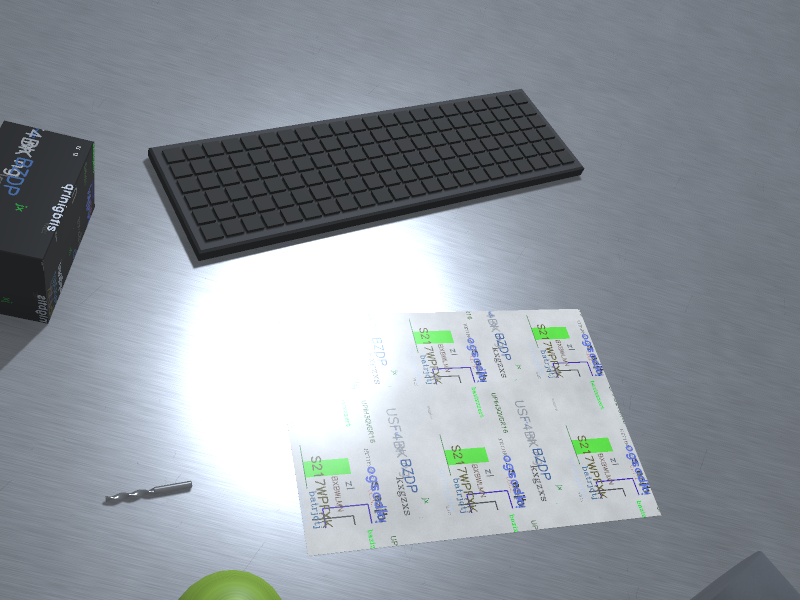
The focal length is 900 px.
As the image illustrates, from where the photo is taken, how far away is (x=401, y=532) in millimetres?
667

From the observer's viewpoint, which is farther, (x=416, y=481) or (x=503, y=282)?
(x=503, y=282)

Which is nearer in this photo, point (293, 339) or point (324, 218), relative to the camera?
point (293, 339)

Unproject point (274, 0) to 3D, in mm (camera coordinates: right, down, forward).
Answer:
(-143, -342, 1022)

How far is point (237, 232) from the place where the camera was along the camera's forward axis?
2.555ft

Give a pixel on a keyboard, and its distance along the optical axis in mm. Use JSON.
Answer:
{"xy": [356, 169], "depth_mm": 869}

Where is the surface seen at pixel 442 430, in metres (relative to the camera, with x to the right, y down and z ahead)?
(0.035, 0.107, 0.730)

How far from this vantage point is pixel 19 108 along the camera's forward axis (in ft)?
2.701

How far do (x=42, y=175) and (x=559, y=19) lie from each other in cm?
72.4

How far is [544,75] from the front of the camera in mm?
1071

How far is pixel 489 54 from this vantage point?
106.8 centimetres

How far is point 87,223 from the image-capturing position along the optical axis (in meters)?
0.760

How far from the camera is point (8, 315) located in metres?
0.690

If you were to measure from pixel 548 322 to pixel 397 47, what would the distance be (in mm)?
394

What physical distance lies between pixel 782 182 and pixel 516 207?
369 millimetres

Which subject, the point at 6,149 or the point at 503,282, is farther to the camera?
the point at 503,282

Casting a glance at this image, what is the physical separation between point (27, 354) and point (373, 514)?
0.943 ft

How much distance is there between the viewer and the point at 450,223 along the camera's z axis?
2.880 feet
